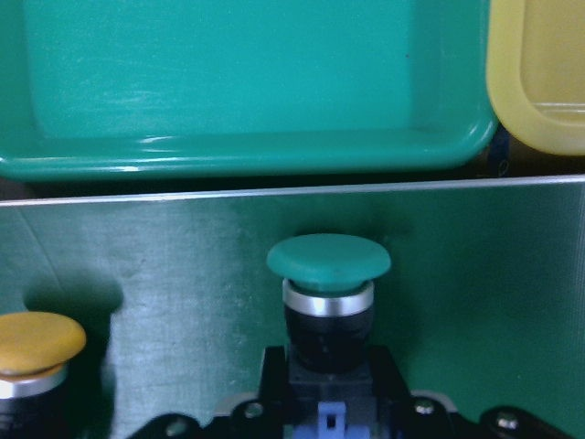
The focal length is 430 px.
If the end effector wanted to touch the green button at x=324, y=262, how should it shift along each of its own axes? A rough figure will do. 2mm left / 47mm up / 23mm back.
